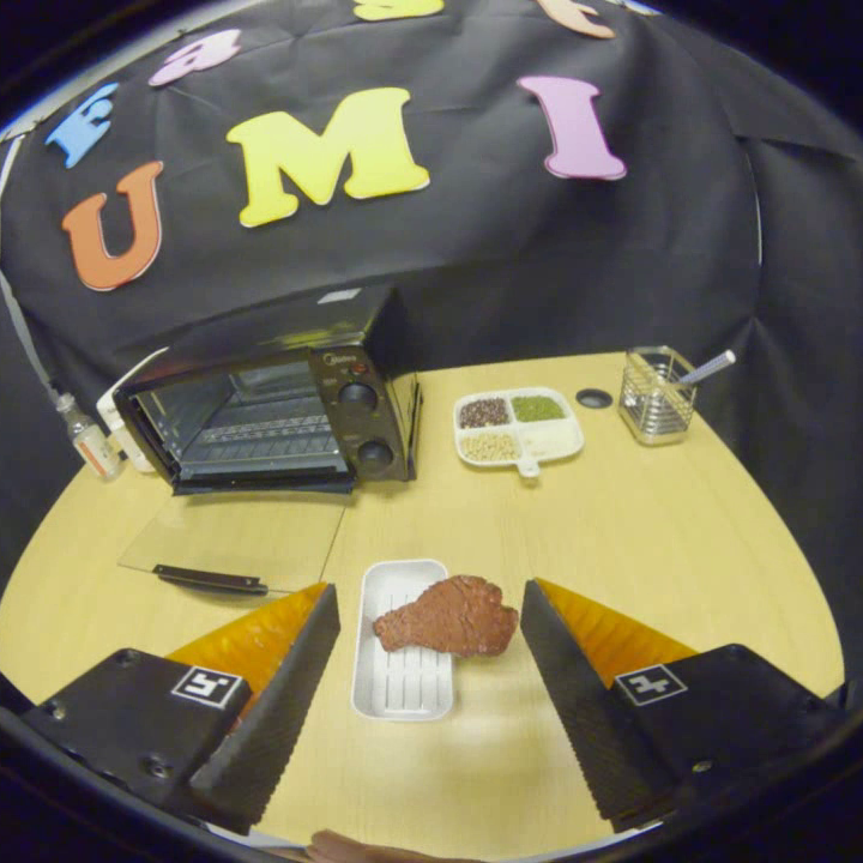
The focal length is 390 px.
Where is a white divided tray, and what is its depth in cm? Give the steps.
Location: (548, 439)
Edges: (456, 440), (579, 427)
Size in the image = sqrt((579 - 456)^2 + (440 - 427)^2) = 124 px
True size: about 15.7 cm
Depth = focal length * true size / size in the image = 390 * 15.7 / 124 = 49.4 cm
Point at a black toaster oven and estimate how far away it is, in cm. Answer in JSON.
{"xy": [271, 405], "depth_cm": 56.3}
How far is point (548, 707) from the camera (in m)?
0.21
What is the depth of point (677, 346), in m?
0.73
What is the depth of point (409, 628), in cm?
24.5
